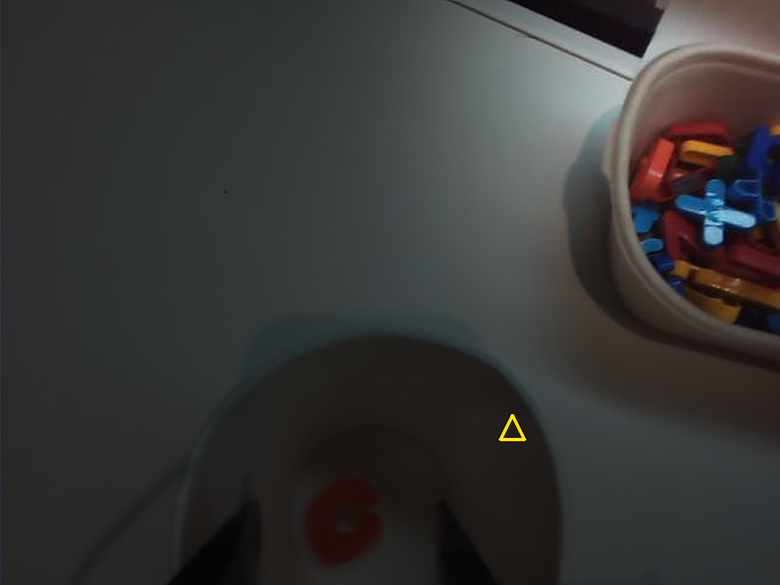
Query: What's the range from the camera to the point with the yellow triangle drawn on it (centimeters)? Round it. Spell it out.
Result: Twelve centimetres.
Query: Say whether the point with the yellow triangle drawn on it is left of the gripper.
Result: No.
